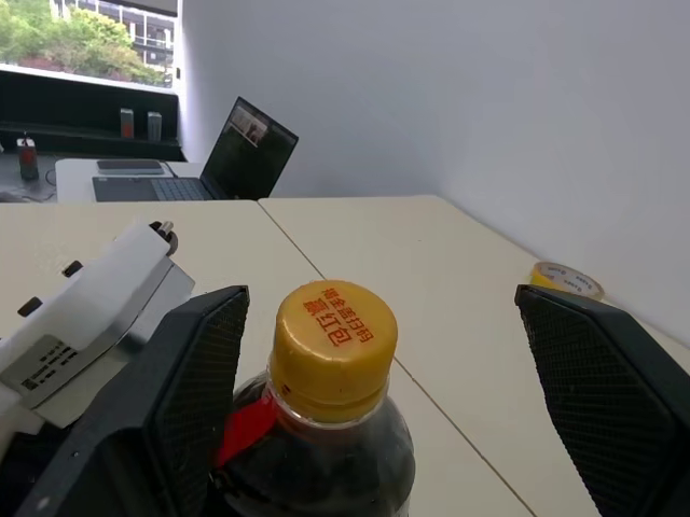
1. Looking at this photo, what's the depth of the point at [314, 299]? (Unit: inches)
3.5 in
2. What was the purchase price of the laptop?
The photo cannot show that.
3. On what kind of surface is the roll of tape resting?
It is resting on a pale, cream-coloured tabletop.
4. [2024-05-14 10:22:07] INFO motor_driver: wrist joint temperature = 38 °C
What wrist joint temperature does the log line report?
38 °C
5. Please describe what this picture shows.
A bottle of dark liquid with a yellow cap stands between two black gripper fingers, with a roll of tape, a white device and an open laptop also in view.
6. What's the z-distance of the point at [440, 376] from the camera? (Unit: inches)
14.5 in
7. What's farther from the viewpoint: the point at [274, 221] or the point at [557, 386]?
the point at [274, 221]
